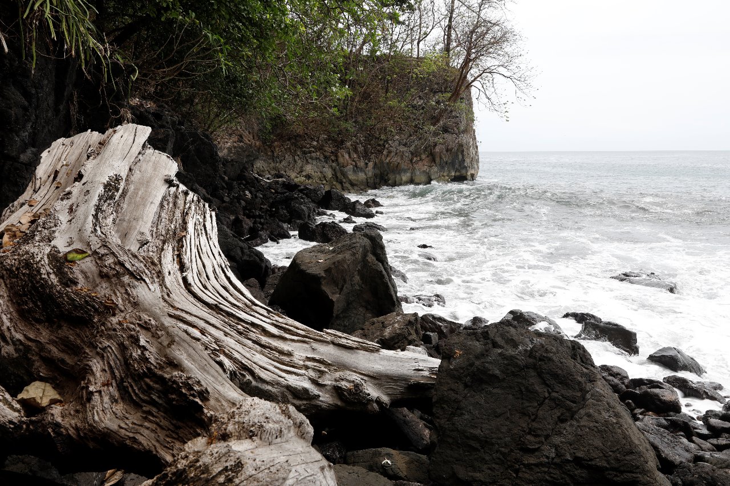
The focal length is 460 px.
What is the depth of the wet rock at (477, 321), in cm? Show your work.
Edges: (463, 325), (488, 319)
True size ≈ 29.7 cm
Size in pixels = √((488 - 463)² + (325 - 319)²) = 26 px
Distance = focal length · true size / size in pixels = 460 · 29.7 / 26 = 525.5 cm
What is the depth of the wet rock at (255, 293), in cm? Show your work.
Edges: (246, 279), (267, 304)
True size ≈ 35.5 cm
Size in pixels = √((267 - 246)² + (304 - 279)²) = 33 px
Distance = focal length · true size / size in pixels = 460 · 35.5 / 33 = 494.8 cm
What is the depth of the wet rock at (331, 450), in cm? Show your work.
Edges: (317, 448), (345, 448)
True size ≈ 16.2 cm
Size in pixels = 345 - 317 = 28 px
Distance = focal length · true size / size in pixels = 460 · 16.2 / 28 = 266.1 cm
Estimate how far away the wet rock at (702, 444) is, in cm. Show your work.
Edges: (691, 437), (716, 451)
True size ≈ 20.0 cm
Size in pixels = √((716 - 691)² + (451 - 437)²) = 29 px
Distance = focal length · true size / size in pixels = 460 · 20.0 / 29 = 317.2 cm
